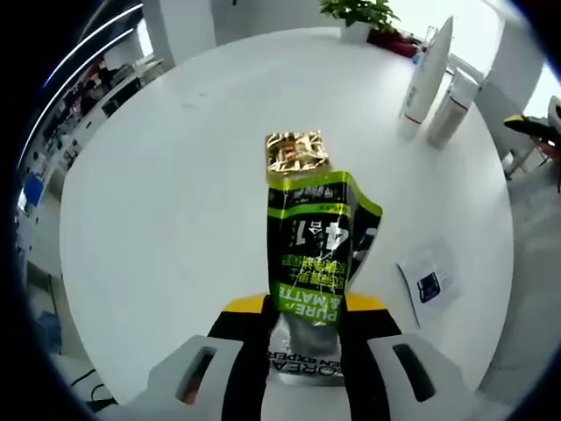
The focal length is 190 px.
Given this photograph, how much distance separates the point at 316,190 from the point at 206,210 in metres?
0.102

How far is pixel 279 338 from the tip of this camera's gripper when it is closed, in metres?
0.040

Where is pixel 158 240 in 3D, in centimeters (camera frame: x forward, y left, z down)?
(14.1, 13.6, 2.4)

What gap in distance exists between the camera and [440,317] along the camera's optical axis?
0.110 m

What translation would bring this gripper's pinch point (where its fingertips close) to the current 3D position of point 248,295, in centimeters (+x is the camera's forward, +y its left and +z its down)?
(0.0, 3.4, 0.7)

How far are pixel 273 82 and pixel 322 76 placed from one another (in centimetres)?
9.7

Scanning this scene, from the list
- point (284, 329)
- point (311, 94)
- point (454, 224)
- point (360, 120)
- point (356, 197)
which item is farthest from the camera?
point (311, 94)

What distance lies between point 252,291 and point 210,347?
0.071 m

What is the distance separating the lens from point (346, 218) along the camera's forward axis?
0.108m

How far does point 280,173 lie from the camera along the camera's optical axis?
170 mm

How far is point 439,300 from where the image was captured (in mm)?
116

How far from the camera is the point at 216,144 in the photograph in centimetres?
19.4

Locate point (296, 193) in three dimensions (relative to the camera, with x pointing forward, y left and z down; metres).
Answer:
(0.127, 0.001, -0.016)

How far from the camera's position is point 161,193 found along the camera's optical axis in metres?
0.165

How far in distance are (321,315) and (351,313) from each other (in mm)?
19

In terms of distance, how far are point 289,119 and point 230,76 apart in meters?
0.247

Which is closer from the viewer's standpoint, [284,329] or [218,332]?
[218,332]

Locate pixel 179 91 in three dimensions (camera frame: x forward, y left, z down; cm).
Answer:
(29.6, 28.3, -29.5)

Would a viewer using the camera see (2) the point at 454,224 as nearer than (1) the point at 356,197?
No

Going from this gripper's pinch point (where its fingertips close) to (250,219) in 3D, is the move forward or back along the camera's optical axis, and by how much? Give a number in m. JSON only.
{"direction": "forward", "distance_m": 0.027}

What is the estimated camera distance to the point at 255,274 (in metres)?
0.131

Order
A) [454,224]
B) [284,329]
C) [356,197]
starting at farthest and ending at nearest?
1. [454,224]
2. [356,197]
3. [284,329]

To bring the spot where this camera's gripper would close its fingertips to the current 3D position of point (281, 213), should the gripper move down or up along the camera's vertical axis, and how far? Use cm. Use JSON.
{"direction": "up", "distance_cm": 5.2}

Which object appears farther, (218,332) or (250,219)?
(250,219)

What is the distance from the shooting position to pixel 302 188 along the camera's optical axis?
0.414ft

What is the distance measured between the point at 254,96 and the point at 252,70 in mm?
150

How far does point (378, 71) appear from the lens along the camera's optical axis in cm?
33.2
